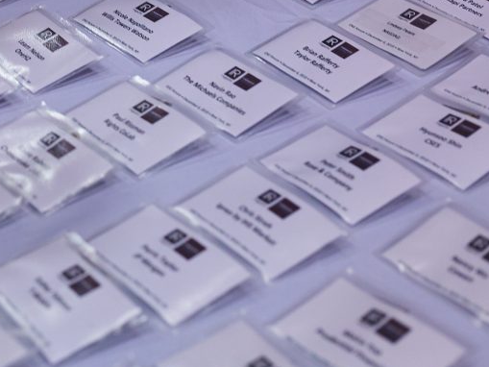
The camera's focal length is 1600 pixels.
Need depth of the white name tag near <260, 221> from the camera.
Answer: about 97.5 centimeters
